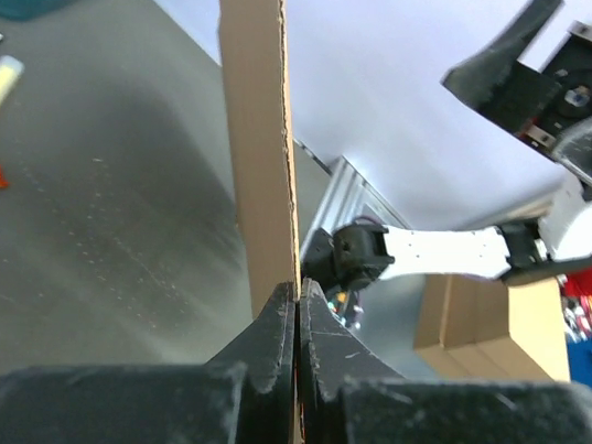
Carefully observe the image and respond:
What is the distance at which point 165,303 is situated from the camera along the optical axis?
523 millimetres

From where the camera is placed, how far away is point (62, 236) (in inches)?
18.73

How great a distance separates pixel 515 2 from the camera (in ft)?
2.095

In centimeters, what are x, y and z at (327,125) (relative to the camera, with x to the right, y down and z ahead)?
(6.3, -19.1, 85.8)

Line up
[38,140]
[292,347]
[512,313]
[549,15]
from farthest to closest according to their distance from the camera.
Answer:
[512,313] > [38,140] > [549,15] > [292,347]

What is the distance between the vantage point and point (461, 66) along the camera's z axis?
1.051ft

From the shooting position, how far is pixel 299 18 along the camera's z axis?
0.733m

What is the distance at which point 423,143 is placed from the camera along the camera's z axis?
837 mm

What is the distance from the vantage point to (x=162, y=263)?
0.543 m

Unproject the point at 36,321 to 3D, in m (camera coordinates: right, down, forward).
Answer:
(-0.260, 0.100, 0.425)

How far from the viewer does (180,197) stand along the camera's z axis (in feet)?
1.978

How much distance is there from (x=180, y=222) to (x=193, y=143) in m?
0.141

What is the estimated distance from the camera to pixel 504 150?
2.645 feet

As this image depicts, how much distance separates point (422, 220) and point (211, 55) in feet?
1.859

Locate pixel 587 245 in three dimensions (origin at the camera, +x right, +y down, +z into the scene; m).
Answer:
(0.395, 0.032, 0.578)

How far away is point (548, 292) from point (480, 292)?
6.63 inches

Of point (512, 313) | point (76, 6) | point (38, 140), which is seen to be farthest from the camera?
point (512, 313)

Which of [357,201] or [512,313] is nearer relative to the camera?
[512,313]

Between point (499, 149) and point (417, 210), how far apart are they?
22.2 cm

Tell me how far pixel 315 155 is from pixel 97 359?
23.48 inches

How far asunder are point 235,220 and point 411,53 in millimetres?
406

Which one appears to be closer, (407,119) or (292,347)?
(292,347)

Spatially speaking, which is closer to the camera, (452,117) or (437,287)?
(452,117)
